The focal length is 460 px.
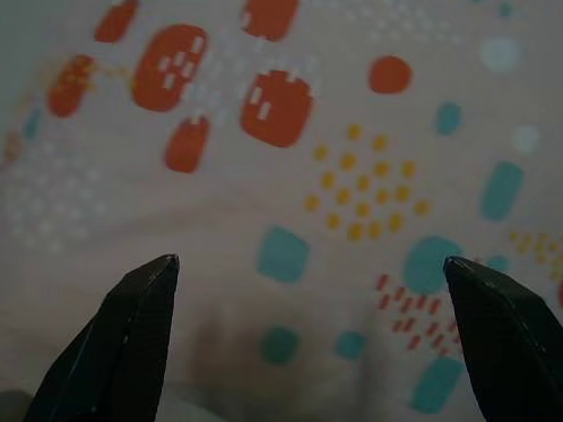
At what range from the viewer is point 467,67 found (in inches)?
8.86

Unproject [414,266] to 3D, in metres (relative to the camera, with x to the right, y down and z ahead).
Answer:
(0.067, 0.028, 0.234)

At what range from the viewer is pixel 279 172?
0.227 metres

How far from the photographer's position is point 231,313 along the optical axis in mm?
239

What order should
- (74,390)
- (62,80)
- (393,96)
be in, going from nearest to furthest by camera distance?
(74,390), (393,96), (62,80)

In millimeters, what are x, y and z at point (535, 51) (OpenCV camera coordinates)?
(125, -79, 227)

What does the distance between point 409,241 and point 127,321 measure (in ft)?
0.577

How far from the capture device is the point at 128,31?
247 millimetres

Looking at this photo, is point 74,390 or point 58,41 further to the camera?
point 58,41

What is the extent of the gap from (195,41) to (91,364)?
19.7cm

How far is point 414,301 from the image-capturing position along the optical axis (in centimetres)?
23.9

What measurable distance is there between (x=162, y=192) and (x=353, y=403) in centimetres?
15.9

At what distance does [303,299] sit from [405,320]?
5.5cm

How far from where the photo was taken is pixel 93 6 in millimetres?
268

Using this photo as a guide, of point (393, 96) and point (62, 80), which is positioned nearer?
point (393, 96)

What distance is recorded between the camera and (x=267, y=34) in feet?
0.751

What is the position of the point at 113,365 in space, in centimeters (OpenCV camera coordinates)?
(-2.6, 2.4, 7.2)

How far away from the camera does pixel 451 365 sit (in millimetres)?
253

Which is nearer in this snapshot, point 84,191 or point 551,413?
point 551,413

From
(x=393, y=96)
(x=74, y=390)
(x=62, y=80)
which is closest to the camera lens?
(x=74, y=390)

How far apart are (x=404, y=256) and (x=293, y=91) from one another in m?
0.099

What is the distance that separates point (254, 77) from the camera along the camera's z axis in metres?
0.228

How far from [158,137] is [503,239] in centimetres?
18.3
